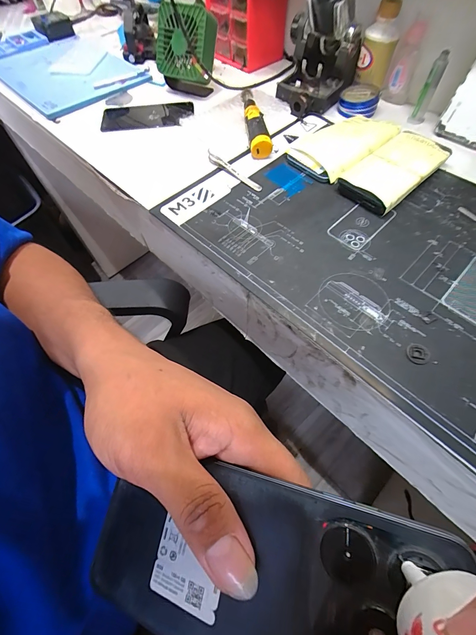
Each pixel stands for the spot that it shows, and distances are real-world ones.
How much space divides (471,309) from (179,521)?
0.326 meters

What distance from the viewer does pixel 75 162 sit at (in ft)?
1.586

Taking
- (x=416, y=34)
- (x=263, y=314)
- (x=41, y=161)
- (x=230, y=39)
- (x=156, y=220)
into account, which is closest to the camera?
(x=263, y=314)

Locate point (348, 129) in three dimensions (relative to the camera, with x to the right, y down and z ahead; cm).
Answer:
(16.4, -28.0, 43.9)

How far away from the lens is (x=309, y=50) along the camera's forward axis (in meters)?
0.501

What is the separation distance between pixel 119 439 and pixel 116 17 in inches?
38.46

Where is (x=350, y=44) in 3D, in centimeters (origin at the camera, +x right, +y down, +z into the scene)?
(17.4, -42.2, 45.5)

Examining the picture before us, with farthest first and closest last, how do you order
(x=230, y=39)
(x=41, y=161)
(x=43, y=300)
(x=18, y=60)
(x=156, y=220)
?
(x=41, y=161) → (x=18, y=60) → (x=230, y=39) → (x=156, y=220) → (x=43, y=300)

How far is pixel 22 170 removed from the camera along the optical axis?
884 millimetres

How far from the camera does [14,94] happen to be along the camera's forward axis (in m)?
0.535

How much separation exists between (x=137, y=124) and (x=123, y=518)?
0.572 metres

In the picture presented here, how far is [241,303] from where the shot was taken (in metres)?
0.356

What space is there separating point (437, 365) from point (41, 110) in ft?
2.279

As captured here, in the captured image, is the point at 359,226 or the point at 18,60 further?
the point at 18,60

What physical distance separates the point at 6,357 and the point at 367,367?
11.28 inches

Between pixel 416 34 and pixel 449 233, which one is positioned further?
pixel 416 34

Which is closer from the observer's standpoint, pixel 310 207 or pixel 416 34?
pixel 310 207

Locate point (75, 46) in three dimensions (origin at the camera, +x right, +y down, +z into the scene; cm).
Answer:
(-35.7, -59.4, 64.6)

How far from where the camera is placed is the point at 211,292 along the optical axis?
1.347ft

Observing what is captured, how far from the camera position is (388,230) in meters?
0.358

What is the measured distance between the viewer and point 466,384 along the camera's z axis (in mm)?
259

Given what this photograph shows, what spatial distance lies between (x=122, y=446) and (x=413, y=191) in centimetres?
43.6

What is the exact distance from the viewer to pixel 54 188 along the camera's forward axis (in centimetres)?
89.3
